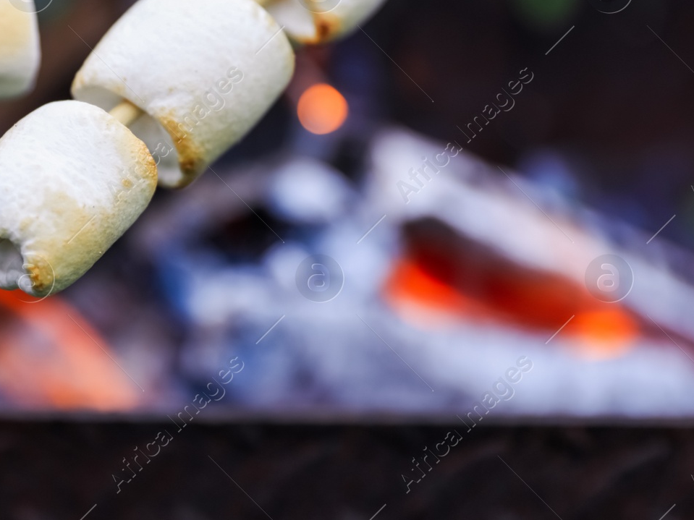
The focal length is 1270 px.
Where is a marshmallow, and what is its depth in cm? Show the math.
Position in the image: (189, 71)
Edges: (103, 108), (282, 30)
Span in pixels = sqrt((282 - 103)^2 + (108 - 30)^2) = 195 px
Physical span ≈ 3.0 cm
Distance = focal length * physical span / span in pixels = 1270 * 3.0 / 195 = 19.5 cm
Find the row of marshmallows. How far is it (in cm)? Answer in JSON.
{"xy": [173, 74], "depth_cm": 18.9}
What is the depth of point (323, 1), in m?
0.20
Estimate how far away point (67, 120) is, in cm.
18.3
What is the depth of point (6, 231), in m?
0.17
